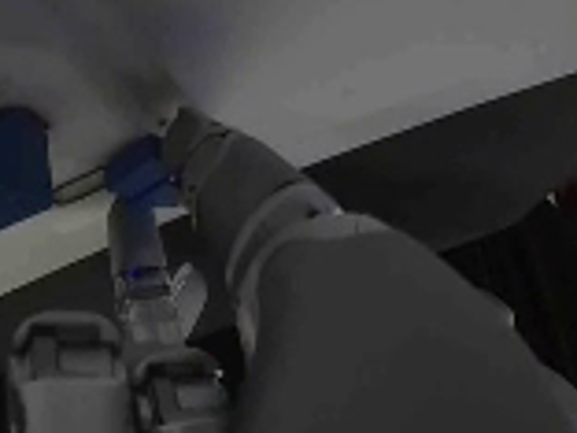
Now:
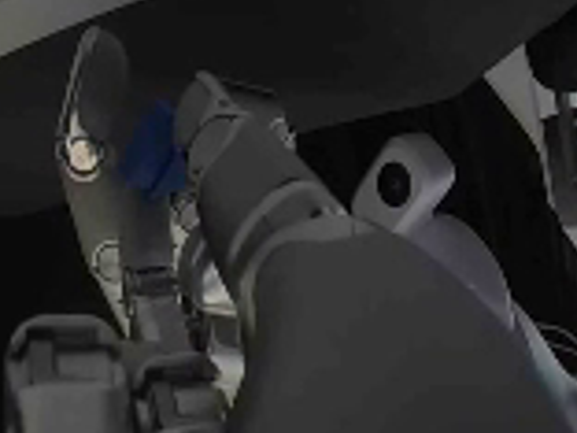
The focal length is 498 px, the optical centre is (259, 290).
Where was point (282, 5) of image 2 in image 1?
[362, 181]
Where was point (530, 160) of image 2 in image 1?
out of view
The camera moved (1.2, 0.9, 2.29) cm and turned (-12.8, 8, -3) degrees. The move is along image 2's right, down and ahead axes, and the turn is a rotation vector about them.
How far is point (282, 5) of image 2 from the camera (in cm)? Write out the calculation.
Same point in image 1: (362, 181)
Lens distortion: too large to triangulate
Estimated depth ≈ 23.3 cm
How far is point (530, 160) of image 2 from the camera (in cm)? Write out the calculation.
Same point in image 1: out of view, so can't triangulate
Estimated depth ≈ 126.7 cm
